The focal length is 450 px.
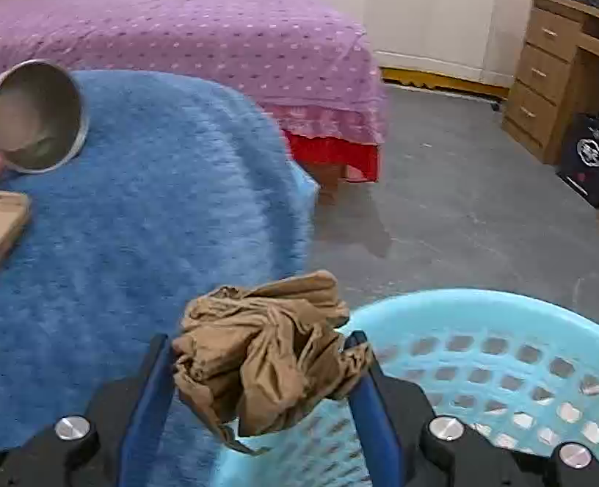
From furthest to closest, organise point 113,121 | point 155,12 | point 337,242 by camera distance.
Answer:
point 337,242
point 155,12
point 113,121

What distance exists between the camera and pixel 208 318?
112 millimetres

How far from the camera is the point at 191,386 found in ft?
0.324

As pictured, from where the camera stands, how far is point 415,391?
92 mm

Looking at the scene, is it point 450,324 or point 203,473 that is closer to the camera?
point 203,473

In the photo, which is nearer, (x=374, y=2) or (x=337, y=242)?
(x=337, y=242)

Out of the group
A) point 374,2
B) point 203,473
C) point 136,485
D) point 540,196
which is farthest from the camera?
point 374,2

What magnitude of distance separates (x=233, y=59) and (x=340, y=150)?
0.336 m

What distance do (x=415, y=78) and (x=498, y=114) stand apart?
1.688ft

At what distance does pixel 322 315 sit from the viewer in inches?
4.49

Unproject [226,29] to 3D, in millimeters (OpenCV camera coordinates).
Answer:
(-152, -466, 897)

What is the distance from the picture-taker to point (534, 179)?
5.344 feet

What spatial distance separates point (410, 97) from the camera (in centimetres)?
225.5

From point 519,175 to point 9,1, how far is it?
2.139 meters

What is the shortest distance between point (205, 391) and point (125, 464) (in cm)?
3.0

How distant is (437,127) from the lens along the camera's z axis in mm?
1942

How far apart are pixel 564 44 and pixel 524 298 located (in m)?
1.870

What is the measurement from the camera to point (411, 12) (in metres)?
2.188

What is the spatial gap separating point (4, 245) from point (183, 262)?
3.82 inches

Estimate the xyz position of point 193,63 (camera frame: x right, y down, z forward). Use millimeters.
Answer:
(-226, -392, 912)

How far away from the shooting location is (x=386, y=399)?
8.9 cm

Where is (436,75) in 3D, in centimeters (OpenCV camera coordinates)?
(80.7, -95.6, 240.7)

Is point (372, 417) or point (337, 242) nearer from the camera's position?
point (372, 417)
